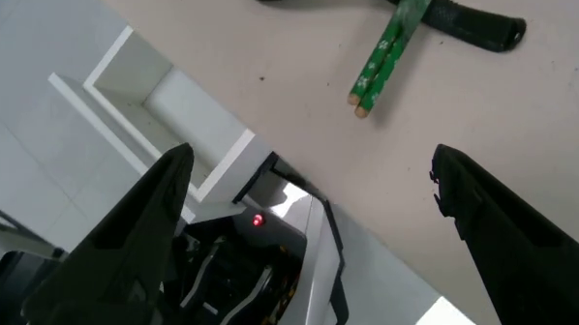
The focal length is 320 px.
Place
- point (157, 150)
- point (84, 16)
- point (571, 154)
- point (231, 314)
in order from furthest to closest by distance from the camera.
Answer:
point (84, 16)
point (231, 314)
point (157, 150)
point (571, 154)

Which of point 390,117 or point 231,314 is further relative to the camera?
point 231,314

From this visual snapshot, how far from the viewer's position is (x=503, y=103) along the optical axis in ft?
0.566

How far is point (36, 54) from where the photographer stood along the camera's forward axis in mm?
1165

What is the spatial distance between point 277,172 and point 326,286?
0.927 feet

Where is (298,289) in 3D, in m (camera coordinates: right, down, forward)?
(0.020, 0.291, 0.721)

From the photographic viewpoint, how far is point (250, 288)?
30.09 inches

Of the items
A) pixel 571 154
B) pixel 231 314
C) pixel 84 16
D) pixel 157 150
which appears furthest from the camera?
pixel 84 16

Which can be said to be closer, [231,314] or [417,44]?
[417,44]

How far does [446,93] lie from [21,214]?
5.019 ft

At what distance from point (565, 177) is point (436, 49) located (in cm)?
9.8

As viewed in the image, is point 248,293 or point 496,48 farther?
point 248,293

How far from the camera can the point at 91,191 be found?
1099 mm

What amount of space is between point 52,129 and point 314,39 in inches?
50.85

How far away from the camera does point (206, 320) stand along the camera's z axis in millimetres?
728

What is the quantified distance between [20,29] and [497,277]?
5.313 ft

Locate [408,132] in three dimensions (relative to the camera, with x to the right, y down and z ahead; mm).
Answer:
(69, -17, 183)

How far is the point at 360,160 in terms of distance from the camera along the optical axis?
0.188 m

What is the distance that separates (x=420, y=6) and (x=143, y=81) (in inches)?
23.71

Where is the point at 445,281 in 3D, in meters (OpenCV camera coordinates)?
(0.088, 0.067, 0.176)

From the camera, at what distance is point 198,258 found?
0.785 meters

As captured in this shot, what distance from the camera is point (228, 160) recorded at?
1.636 ft

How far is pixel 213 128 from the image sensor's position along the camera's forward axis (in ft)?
2.065
